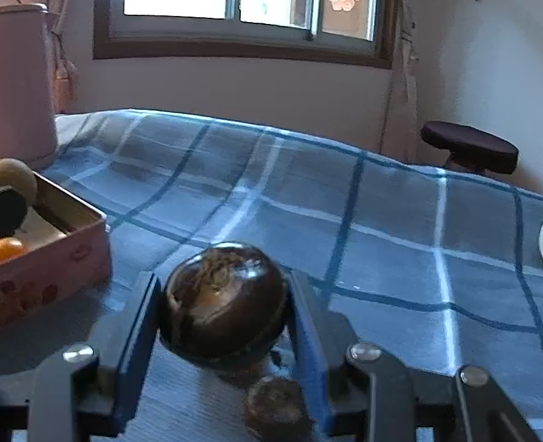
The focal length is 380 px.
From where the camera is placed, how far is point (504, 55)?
6.170 feet

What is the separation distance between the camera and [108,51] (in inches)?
42.22

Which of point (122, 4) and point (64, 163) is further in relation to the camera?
point (122, 4)

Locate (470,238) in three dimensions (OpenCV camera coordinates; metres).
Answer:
(0.219, 0.023, 0.370)

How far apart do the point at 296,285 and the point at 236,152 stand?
0.360 metres

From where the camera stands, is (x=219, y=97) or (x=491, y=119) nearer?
(x=219, y=97)

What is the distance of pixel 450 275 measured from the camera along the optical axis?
1.050 ft

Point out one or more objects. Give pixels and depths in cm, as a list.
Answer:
- dark brown round fruit [225, 309]: 10.1 cm

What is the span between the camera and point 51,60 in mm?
886

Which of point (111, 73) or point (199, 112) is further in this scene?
point (199, 112)

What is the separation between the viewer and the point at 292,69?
66.23 inches

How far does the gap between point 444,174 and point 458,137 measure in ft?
5.538

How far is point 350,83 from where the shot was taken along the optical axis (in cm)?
201.7

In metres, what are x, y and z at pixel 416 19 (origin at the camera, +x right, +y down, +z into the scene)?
(1.028, -1.312, 2.137)

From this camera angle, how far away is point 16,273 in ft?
0.644

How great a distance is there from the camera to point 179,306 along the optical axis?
105mm

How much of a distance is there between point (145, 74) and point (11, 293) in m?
1.194

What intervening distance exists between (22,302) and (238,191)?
0.258 meters
